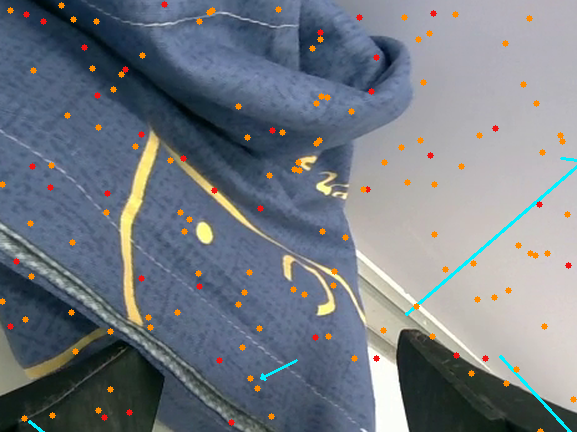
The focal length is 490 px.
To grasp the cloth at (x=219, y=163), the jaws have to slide left.
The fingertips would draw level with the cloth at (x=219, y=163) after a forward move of 56 mm.
